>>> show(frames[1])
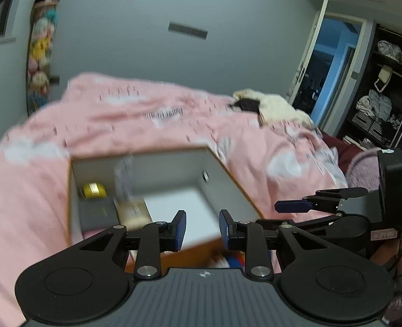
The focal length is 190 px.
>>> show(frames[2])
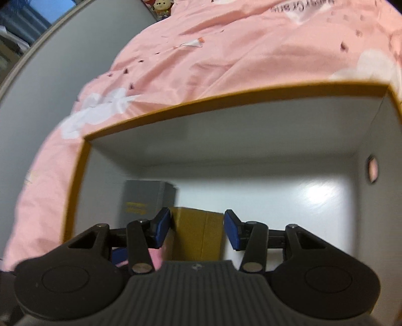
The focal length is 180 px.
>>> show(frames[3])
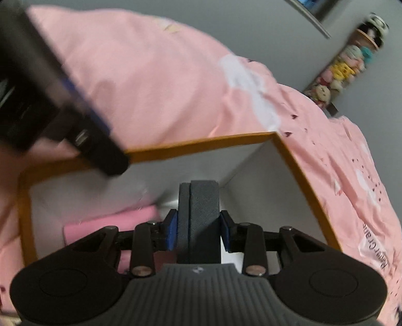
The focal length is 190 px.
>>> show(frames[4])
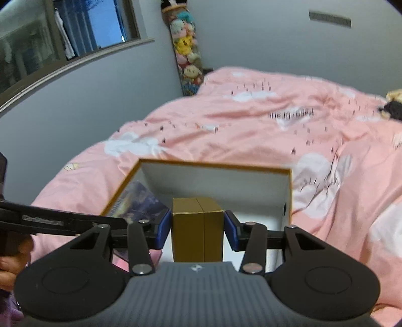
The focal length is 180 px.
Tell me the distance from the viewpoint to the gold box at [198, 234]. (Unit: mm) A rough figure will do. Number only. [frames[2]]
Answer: 136
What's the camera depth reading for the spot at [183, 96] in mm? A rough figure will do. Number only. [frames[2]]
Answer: 276
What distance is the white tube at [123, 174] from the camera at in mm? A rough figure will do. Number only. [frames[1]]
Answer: 327
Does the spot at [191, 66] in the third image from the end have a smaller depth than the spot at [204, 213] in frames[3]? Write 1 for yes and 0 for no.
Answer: 0
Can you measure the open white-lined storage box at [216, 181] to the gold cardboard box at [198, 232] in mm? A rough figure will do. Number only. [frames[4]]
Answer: 228
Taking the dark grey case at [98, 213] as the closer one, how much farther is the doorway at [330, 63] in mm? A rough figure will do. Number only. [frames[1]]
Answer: 2436
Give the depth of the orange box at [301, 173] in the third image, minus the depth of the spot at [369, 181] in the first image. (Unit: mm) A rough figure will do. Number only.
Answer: -322
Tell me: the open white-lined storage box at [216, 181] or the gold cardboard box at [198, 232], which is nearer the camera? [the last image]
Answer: gold cardboard box
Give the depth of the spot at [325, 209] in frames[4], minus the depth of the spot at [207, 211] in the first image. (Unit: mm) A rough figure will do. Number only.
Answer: -110
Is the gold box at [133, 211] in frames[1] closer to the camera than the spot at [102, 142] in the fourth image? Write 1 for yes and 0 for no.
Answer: 1
